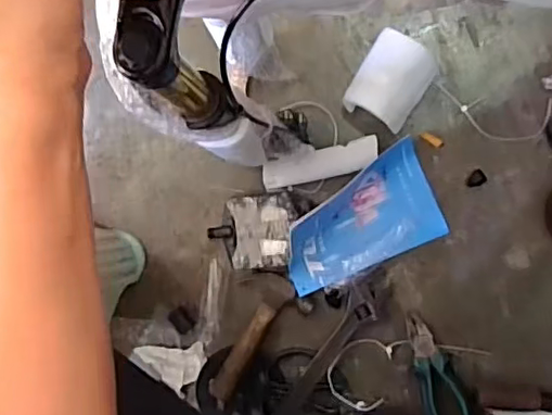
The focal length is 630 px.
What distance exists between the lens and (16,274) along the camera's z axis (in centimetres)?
28.5

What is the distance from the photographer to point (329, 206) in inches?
31.27

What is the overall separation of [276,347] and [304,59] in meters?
0.38

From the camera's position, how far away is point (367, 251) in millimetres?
811

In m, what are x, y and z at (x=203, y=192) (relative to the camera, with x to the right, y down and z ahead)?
(-0.098, -0.020, 0.851)

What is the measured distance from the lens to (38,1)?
0.907 feet

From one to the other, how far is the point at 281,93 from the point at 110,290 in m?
0.34

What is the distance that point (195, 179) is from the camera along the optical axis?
0.85m

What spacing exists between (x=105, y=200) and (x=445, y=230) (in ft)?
1.52

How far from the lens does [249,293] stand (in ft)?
2.79

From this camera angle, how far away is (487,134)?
31.69 inches

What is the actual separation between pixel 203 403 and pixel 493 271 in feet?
1.36

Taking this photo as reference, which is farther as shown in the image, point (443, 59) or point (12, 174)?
point (443, 59)

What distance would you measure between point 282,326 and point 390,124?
296 mm

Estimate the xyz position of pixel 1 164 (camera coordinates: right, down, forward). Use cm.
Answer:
(-12.4, -1.9, 28.6)

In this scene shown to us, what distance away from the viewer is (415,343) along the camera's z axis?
2.640 ft

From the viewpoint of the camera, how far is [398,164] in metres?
0.81

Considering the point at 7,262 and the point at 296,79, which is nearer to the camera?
the point at 7,262

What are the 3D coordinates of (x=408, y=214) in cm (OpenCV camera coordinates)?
(16.8, 0.9, 80.6)

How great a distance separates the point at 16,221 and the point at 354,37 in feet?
2.08
